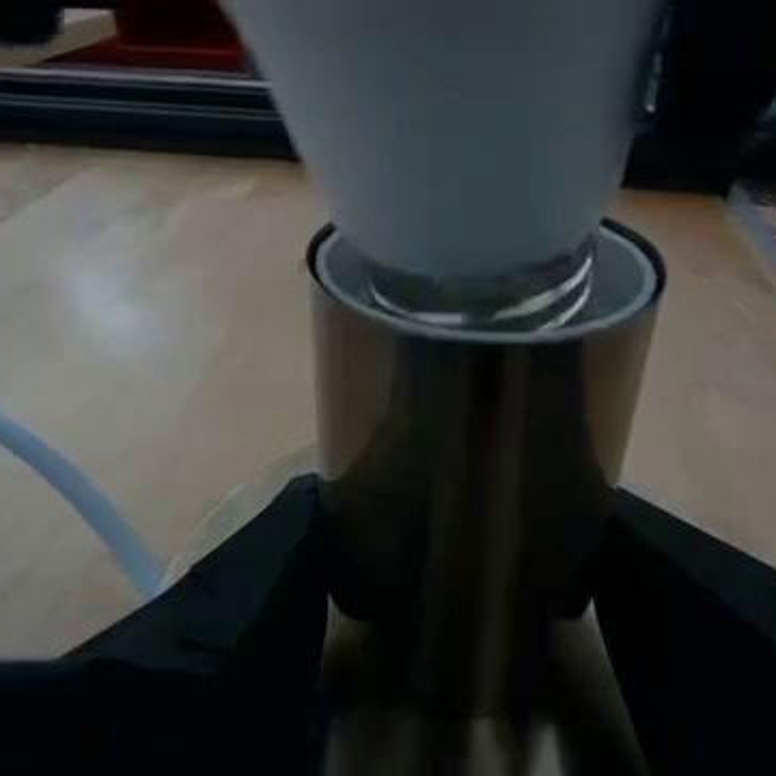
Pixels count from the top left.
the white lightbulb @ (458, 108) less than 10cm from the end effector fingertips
Yes
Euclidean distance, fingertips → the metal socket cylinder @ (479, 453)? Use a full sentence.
The gap from the gripper tips to the metal socket cylinder @ (479, 453) is around 4.0cm.
